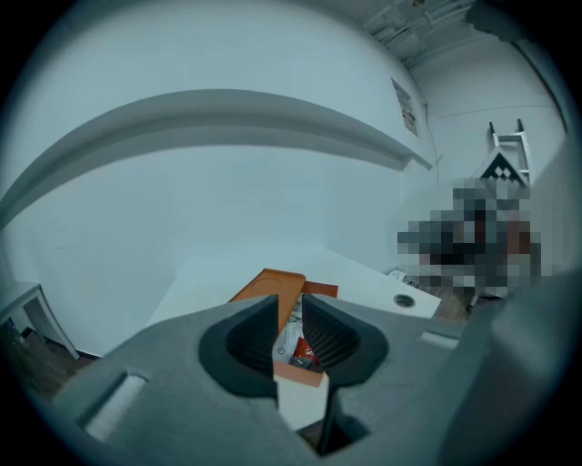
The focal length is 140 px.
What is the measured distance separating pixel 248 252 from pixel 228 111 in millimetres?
637

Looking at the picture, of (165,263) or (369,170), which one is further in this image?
(369,170)

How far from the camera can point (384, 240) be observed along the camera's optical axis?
1028 mm

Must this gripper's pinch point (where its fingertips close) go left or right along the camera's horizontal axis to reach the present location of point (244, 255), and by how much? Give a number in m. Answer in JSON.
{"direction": "left", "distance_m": 0.223}

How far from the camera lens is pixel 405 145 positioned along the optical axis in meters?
0.736

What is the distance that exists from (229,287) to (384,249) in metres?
1.196

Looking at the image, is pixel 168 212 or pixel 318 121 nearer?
pixel 168 212

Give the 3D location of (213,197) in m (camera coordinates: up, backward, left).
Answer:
(0.140, -0.511, 0.318)

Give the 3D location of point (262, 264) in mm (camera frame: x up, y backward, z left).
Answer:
(-154, -632, 134)

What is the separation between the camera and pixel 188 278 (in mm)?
496

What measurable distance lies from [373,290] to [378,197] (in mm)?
778

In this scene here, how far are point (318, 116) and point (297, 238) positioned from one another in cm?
61.3

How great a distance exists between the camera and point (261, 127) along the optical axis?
525 millimetres

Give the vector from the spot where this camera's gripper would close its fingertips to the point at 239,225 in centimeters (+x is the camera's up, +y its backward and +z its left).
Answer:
(8.2, -46.6, 23.1)

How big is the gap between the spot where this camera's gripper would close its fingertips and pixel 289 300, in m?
0.212

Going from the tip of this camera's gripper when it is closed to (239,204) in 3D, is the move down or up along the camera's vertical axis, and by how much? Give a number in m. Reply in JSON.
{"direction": "up", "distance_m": 0.171}

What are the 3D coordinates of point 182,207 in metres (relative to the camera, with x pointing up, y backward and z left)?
(0.101, -0.467, 0.439)

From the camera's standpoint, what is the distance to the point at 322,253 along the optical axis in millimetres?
714

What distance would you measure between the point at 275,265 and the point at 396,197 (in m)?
1.145

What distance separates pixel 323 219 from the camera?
73.8 centimetres

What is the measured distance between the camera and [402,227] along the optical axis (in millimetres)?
1116

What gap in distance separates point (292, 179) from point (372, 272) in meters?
0.540

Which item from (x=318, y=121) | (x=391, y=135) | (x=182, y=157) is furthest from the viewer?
(x=391, y=135)

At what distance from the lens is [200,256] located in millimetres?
531

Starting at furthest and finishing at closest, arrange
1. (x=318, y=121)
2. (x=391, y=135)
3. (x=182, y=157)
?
(x=391, y=135) → (x=318, y=121) → (x=182, y=157)

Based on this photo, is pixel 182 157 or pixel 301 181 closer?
pixel 182 157

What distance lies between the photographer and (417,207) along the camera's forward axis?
1.080 metres
